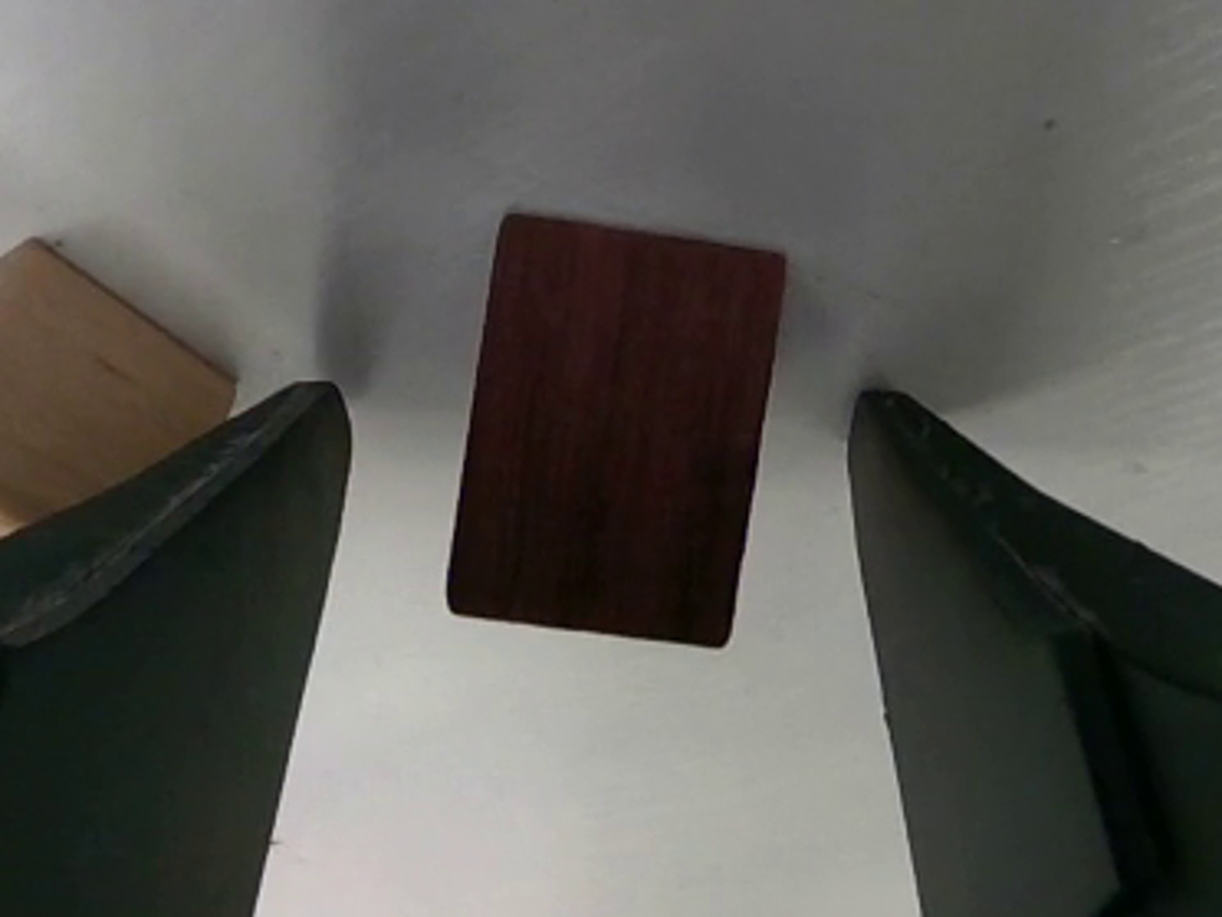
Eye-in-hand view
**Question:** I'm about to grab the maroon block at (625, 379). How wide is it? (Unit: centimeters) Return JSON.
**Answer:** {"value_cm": 2.9}

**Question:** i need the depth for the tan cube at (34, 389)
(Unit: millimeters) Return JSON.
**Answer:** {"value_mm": 131}

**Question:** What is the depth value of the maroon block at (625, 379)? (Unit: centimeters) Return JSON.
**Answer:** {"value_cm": 12.9}

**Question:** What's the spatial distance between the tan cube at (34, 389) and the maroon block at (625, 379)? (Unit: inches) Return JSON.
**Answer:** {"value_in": 2.4}

